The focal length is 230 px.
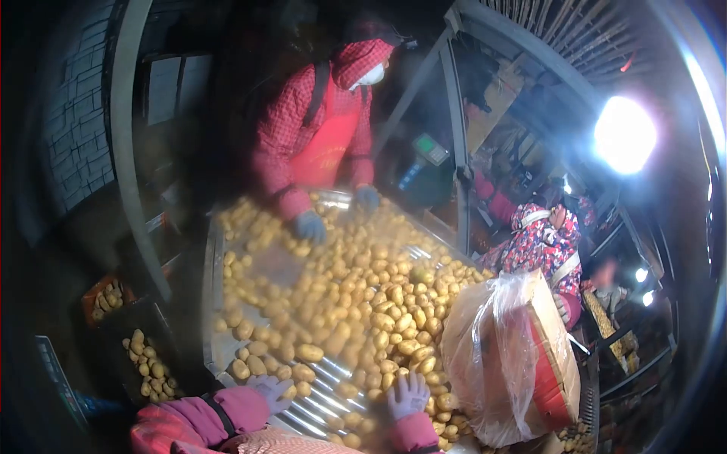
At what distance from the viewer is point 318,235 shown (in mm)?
761

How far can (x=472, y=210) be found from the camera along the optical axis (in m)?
2.580

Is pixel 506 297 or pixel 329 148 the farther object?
pixel 329 148

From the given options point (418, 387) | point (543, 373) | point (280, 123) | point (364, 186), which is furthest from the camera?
point (364, 186)

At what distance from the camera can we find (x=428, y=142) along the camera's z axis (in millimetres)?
1395

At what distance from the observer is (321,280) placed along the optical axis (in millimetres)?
679

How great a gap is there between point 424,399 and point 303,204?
68.3 cm

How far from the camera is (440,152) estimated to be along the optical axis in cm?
138.3

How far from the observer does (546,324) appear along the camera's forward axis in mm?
366

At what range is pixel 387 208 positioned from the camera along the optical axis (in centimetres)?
106.5

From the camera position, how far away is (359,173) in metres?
1.015

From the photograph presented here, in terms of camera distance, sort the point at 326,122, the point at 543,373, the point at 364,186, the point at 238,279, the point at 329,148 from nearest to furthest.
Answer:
the point at 543,373 < the point at 238,279 < the point at 326,122 < the point at 329,148 < the point at 364,186

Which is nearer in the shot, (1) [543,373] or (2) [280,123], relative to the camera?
(1) [543,373]

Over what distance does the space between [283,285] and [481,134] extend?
2151mm

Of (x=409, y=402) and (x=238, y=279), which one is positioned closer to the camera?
(x=409, y=402)

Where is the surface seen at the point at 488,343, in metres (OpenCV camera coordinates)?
(0.264, 0.268, 0.433)

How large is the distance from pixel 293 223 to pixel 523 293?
2.265 ft

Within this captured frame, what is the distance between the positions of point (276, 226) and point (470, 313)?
0.650m

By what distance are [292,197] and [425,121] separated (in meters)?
1.198

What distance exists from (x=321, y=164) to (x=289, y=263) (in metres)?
0.423

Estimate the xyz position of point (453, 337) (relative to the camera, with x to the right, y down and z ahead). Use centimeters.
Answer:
(20.6, 28.4, 52.1)

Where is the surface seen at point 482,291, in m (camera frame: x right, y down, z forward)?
(0.306, 0.181, 0.576)

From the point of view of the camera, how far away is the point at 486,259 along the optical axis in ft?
3.868
